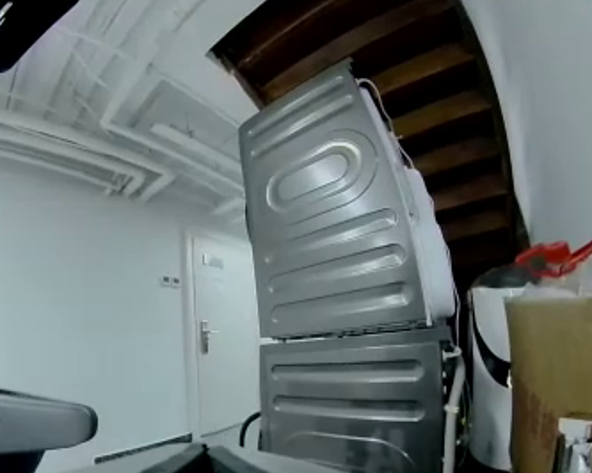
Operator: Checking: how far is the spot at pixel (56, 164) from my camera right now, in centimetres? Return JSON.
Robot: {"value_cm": 146.6}
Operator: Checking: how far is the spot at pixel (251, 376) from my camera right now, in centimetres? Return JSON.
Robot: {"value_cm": 264.1}
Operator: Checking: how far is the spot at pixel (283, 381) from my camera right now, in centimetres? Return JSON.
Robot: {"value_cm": 70.9}
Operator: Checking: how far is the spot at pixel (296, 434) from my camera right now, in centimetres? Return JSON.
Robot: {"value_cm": 64.0}
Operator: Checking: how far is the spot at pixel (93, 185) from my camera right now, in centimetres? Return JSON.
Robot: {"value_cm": 178.7}
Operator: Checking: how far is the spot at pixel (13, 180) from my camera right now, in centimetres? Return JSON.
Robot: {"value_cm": 123.5}
